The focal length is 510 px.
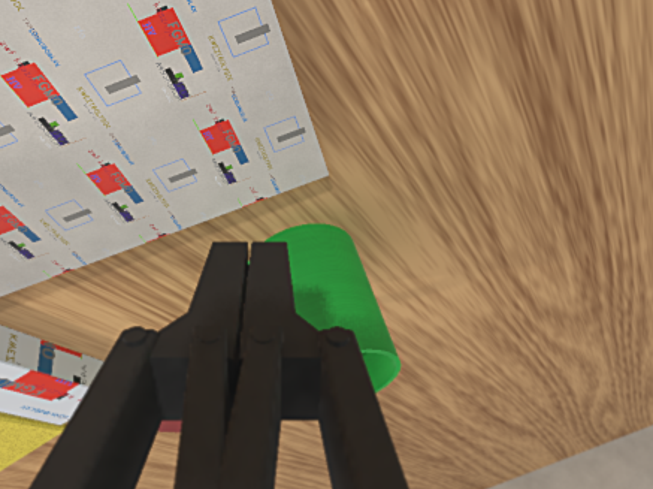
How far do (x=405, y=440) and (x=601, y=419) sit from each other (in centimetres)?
39.2

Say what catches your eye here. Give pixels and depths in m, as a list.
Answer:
- book [60,93]: 0.186 m

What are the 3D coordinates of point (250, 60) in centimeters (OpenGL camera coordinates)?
(-3.0, 7.3, -19.8)

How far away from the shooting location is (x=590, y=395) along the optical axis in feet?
2.512

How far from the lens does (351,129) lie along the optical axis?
26.2 centimetres

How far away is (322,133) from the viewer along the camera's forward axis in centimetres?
25.9

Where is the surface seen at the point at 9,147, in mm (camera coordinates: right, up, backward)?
(-128, 39, -198)

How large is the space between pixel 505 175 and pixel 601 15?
10.4cm

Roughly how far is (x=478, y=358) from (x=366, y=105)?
1.231 ft

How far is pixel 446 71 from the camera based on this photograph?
249mm

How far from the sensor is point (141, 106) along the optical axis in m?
0.200

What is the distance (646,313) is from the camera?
1.875 ft

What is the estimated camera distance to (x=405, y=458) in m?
0.777

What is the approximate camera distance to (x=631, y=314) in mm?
564
